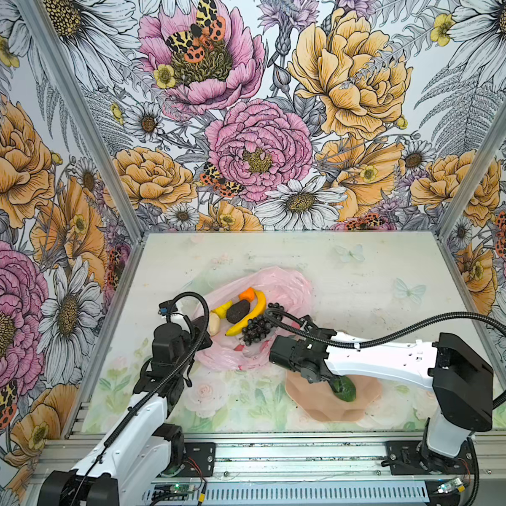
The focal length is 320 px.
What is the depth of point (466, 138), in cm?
98.9
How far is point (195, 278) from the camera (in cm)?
110.8
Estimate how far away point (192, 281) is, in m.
1.099
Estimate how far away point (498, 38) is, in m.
0.791
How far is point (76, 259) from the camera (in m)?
0.906
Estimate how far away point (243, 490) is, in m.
0.719
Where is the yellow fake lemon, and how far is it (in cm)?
(222, 310), 95.7 cm
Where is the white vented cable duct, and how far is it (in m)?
(212, 492), 0.718 m
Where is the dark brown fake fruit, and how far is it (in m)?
(235, 311), 0.956 m
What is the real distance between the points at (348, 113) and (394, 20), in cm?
23.2
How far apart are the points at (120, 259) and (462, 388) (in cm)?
110.4
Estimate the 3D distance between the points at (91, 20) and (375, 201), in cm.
96.6
